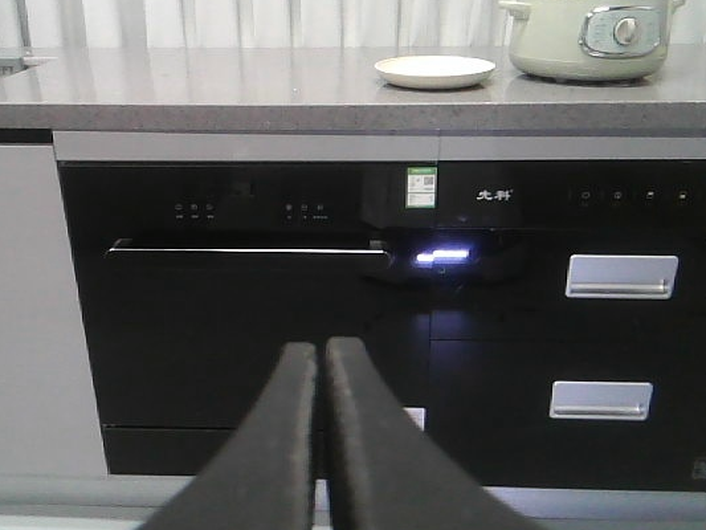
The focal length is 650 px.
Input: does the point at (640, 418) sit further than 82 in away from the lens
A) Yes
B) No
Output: B) No
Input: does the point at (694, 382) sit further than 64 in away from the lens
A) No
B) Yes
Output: A) No
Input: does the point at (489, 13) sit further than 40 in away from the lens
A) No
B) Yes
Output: B) Yes
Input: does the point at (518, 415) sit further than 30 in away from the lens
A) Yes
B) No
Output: A) Yes
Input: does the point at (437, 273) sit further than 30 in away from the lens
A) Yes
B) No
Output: A) Yes
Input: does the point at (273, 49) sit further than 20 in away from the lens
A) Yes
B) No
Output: A) Yes
